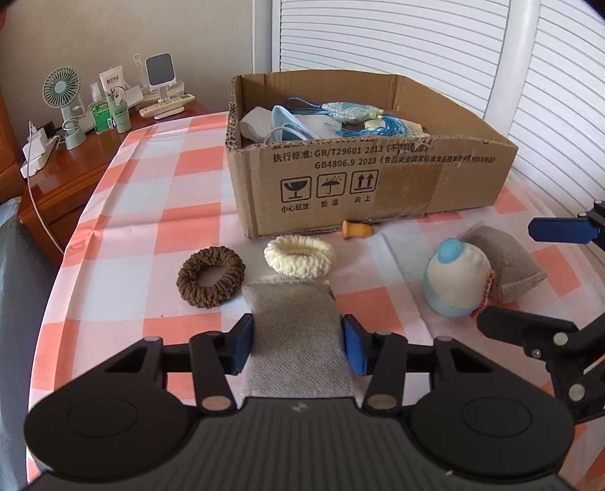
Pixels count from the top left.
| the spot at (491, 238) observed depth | 0.181 meters |
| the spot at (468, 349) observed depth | 0.078 meters |
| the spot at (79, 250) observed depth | 0.198 meters |
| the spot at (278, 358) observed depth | 0.131 meters |
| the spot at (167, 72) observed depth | 0.503 meters |
